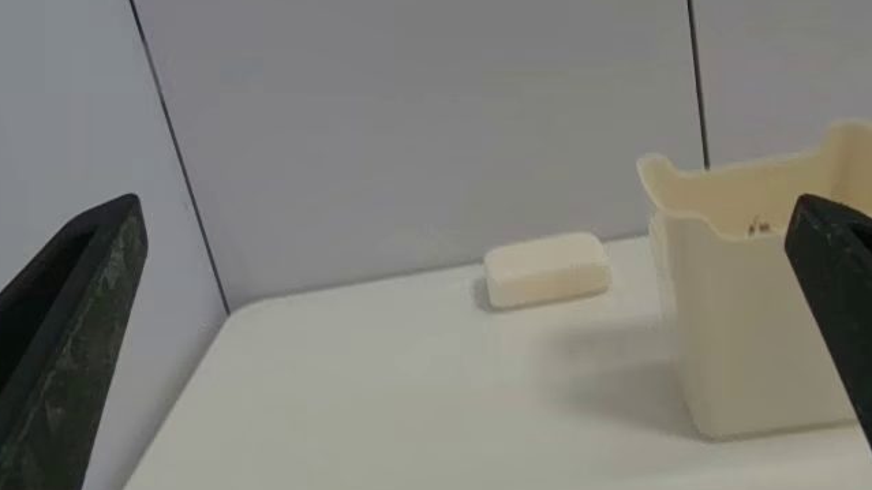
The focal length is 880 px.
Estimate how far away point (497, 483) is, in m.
0.462
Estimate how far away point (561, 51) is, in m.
0.644
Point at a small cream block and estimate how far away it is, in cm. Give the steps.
Position in the image: (546, 270)
Endpoints: (485, 281), (608, 259)
Size in pixels = √((608 - 485)² + (281 - 259)²) = 125 px
True size ≈ 8.8 cm
Distance from the camera = focal length × true size / size in pixels = 880 × 8.8 / 125 = 62.0 cm
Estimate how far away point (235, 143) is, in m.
0.700
